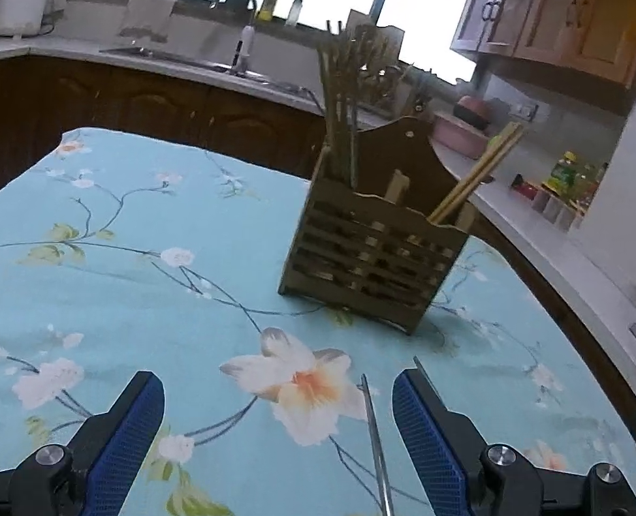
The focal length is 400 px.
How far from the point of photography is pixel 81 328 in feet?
0.784

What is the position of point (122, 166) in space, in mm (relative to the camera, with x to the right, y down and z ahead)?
(-259, -126, 485)

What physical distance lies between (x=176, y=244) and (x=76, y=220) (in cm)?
10.5

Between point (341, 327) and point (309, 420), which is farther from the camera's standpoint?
point (341, 327)

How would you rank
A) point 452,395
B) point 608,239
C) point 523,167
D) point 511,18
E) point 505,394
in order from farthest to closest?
point 523,167 > point 511,18 > point 608,239 > point 505,394 > point 452,395

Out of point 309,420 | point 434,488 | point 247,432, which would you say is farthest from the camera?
point 309,420

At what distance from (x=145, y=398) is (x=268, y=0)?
6.178 ft

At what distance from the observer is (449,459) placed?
75 mm

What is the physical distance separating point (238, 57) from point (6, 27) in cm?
104.0

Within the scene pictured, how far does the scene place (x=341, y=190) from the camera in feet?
1.068

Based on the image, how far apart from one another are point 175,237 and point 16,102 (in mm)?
1260

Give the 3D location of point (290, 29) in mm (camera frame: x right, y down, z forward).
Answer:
(-99, -1036, 1618)

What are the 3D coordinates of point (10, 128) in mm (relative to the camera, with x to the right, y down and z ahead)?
(-1080, -482, 1080)

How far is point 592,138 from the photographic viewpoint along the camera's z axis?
1.168 meters

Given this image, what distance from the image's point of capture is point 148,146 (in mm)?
577

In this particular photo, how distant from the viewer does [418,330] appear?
1.308ft

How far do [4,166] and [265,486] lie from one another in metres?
1.511

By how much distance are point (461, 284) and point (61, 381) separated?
0.500 meters

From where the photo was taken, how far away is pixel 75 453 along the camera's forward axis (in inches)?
2.56

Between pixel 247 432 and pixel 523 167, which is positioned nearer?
pixel 247 432

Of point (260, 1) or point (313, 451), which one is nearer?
point (313, 451)

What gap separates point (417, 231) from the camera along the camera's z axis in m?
0.340

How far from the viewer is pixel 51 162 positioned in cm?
42.2
